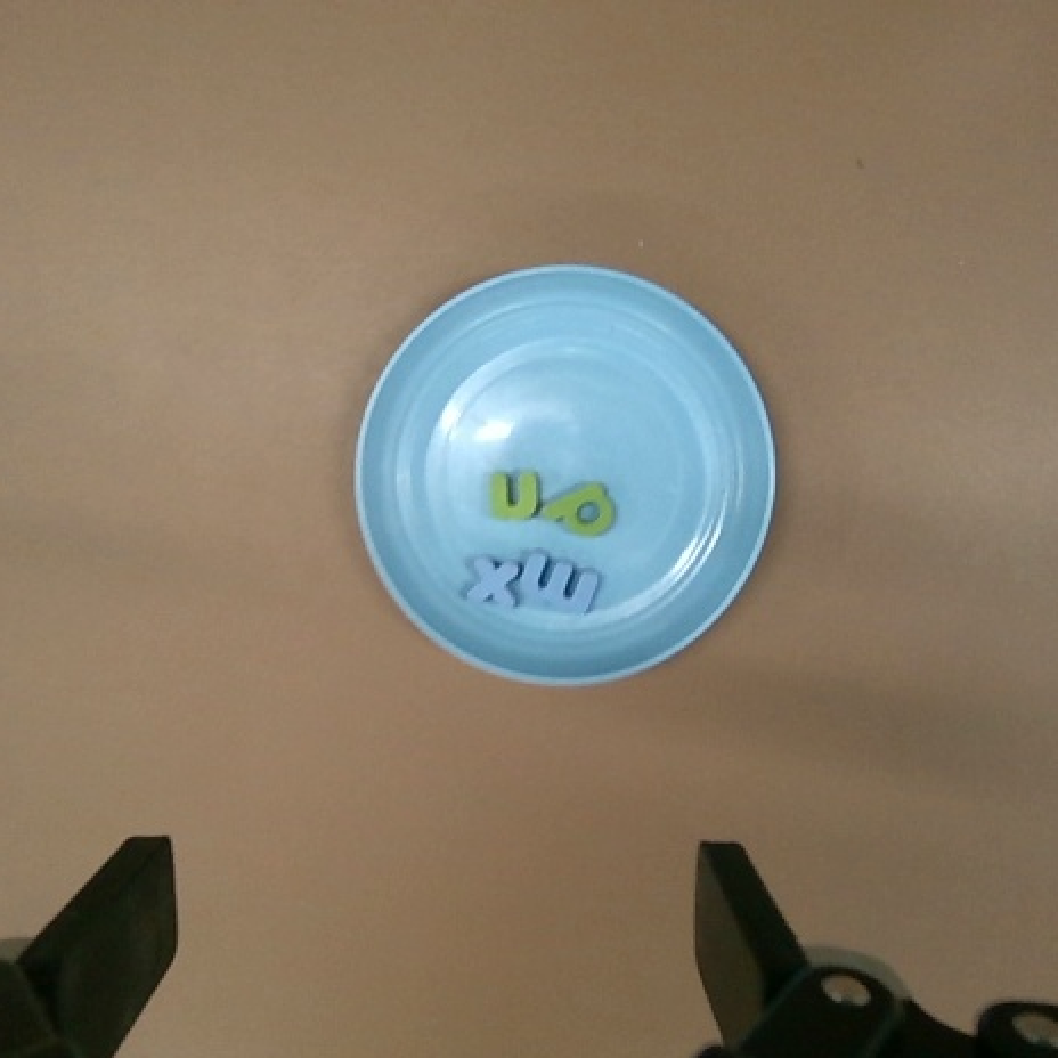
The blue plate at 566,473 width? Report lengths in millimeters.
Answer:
198 millimeters
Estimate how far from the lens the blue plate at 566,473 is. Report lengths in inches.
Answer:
17.4 inches
